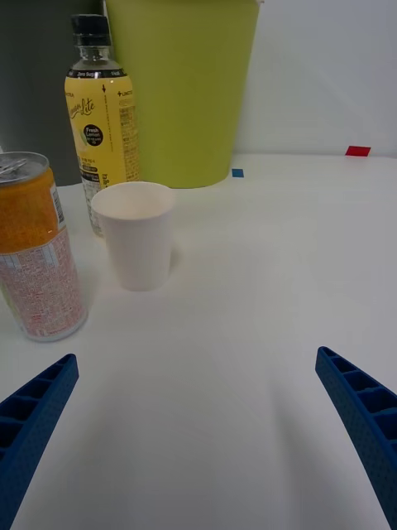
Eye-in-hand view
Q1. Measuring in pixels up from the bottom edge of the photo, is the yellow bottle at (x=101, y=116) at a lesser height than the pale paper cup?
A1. no

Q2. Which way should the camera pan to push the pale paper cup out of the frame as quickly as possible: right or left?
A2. right

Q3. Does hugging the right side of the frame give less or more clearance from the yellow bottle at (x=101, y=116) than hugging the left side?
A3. more

